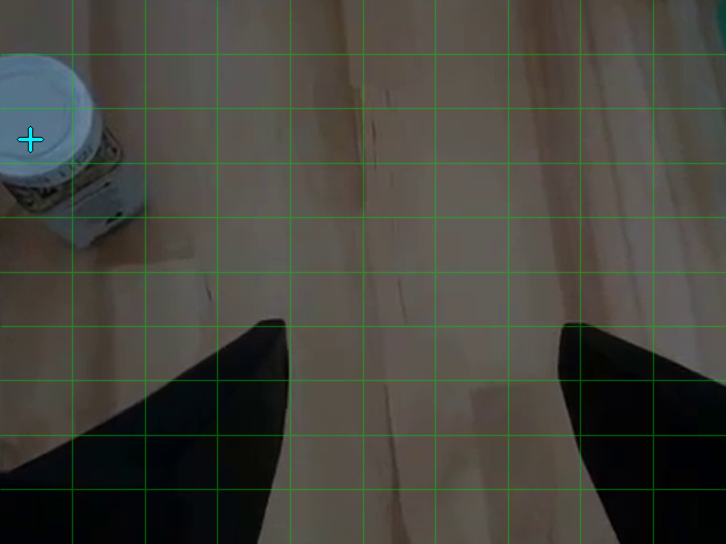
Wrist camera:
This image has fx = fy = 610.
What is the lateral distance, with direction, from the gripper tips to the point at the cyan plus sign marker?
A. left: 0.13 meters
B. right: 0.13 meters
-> A
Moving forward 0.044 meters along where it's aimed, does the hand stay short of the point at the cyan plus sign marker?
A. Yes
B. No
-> A
